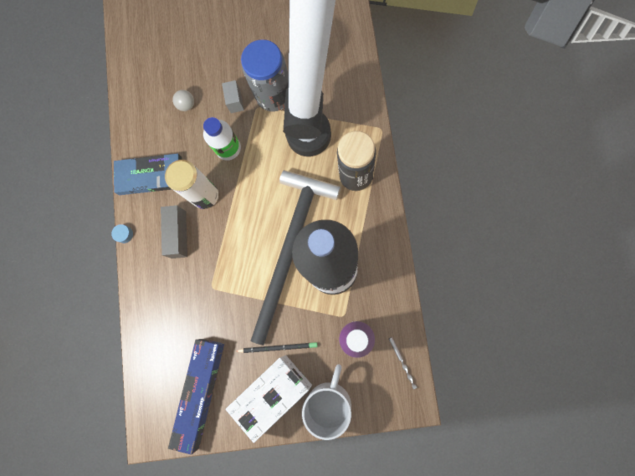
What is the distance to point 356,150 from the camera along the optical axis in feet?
2.436

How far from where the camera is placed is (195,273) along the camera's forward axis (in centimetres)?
87.7

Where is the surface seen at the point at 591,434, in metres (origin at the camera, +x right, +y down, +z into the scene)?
(0.870, 0.625, 1.496)

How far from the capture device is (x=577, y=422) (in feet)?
4.937

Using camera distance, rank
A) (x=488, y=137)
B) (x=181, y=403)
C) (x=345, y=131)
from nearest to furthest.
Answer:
(x=181, y=403), (x=345, y=131), (x=488, y=137)

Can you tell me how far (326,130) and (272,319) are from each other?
0.354 metres

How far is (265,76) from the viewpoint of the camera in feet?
2.594

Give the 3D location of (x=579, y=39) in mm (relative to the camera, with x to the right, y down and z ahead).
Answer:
(291, -220, 521)

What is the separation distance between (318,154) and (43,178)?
1.375 m

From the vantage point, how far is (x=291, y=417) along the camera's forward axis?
2.687 feet

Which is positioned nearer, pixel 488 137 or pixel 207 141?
pixel 207 141

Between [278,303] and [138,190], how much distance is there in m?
0.339

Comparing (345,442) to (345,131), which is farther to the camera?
(345,442)

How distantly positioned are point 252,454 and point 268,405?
932mm

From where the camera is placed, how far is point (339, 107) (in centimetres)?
91.1

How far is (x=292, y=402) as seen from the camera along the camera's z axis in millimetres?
757

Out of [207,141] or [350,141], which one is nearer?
[350,141]

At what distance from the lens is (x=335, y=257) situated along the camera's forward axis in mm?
583

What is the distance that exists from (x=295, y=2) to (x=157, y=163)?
497 mm

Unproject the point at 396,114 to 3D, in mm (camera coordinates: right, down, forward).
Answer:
(292, -454, 1733)

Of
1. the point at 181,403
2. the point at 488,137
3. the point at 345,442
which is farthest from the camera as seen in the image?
the point at 488,137

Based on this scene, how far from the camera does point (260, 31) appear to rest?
95.3cm

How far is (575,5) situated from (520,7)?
1.500 meters
